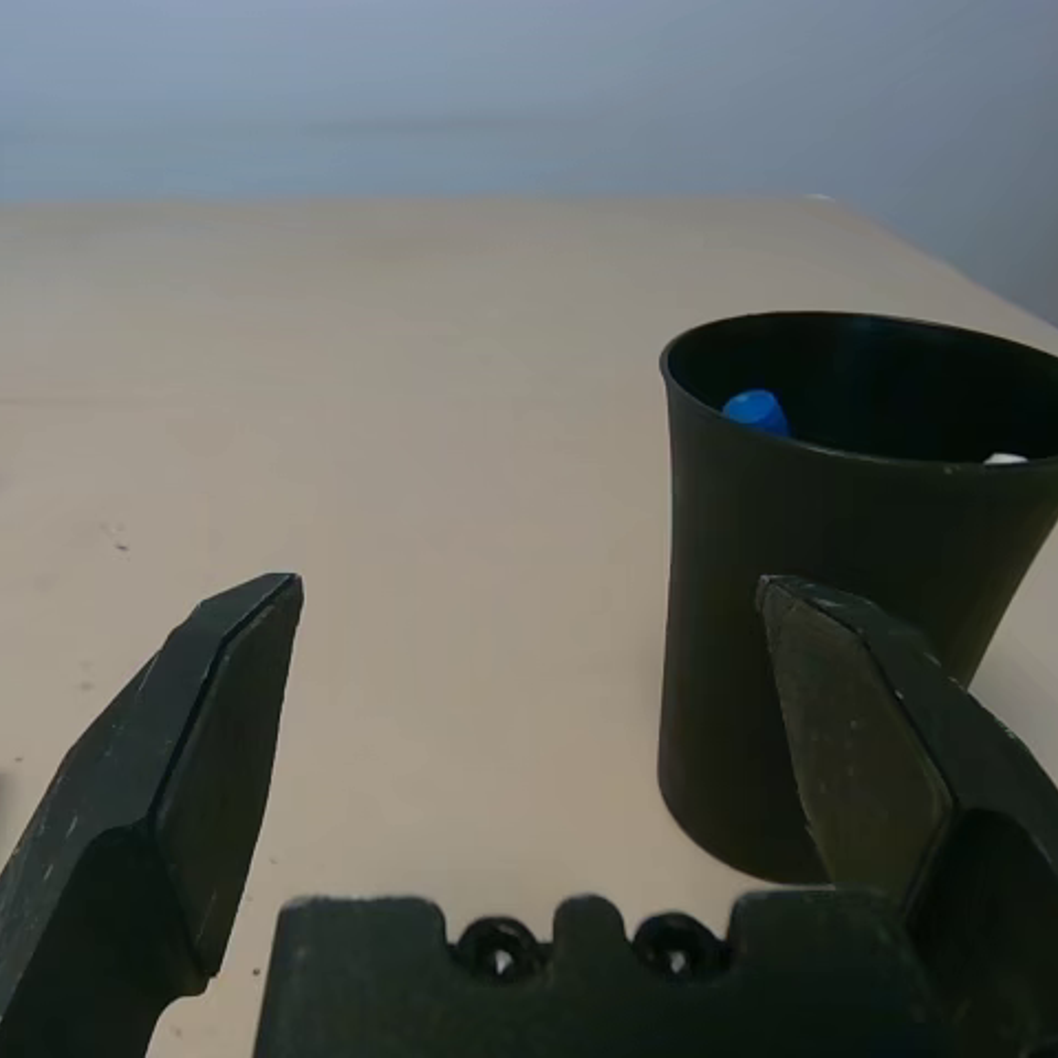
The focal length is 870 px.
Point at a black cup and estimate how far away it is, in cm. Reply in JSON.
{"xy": [880, 501], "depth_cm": 14.0}
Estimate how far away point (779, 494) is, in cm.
14.8
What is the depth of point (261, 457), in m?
0.401
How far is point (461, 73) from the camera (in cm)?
117.6
